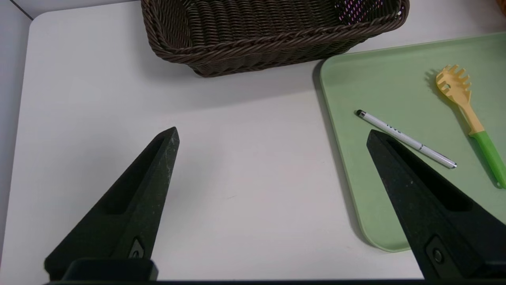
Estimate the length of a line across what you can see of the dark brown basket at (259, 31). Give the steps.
Actual size ≈ 24.8 cm
Edges: (148, 38), (367, 38)
Size in the image = 367 − 148 = 219 px
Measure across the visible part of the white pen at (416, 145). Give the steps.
Actual size ≈ 14.2 cm
Edges: (356, 111), (455, 167)
Size in the image = √((455 − 356)² + (167 − 111)²) = 114 px
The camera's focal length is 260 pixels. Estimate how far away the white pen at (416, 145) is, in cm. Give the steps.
Depth = focal length × actual size ÷ size in the image = 260 × 14.2 ÷ 114 = 32.4 cm
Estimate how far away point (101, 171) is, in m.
0.33
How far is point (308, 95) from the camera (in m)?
0.36
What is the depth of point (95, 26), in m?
0.40
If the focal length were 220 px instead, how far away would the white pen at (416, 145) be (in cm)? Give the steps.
Depth = focal length × actual size ÷ size in the image = 220 × 14.2 ÷ 114 = 27.4 cm
